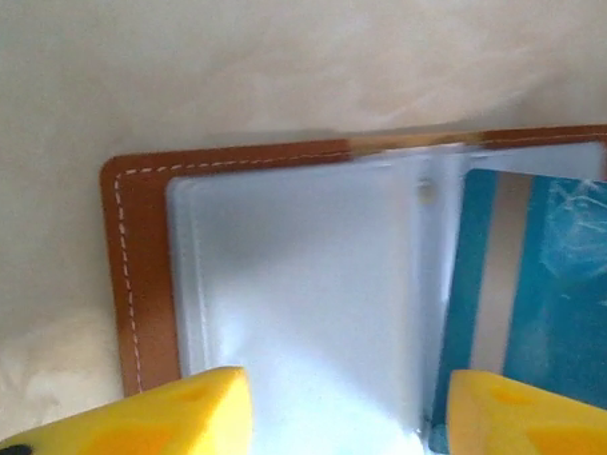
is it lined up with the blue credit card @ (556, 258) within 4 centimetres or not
No.
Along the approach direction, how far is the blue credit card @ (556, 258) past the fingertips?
45 millimetres.
